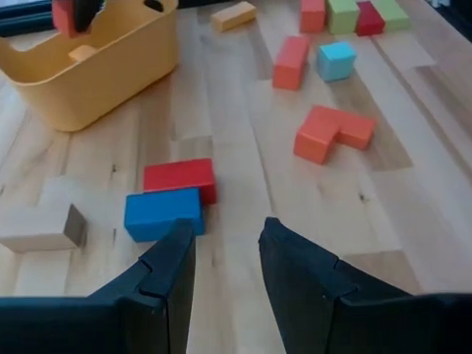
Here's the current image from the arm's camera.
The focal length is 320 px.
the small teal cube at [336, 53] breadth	0.04 m
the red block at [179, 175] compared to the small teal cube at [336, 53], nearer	The red block
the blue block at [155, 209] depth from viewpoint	0.25 m
